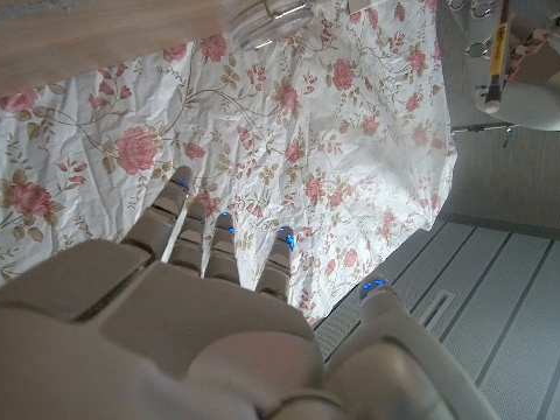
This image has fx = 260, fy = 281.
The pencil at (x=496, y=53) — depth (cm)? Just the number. 25.1
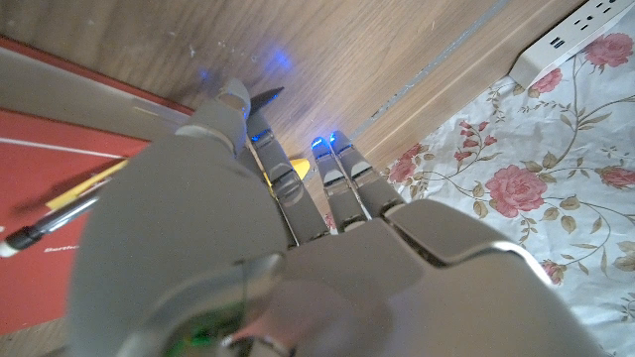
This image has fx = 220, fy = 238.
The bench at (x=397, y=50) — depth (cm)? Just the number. 21.1
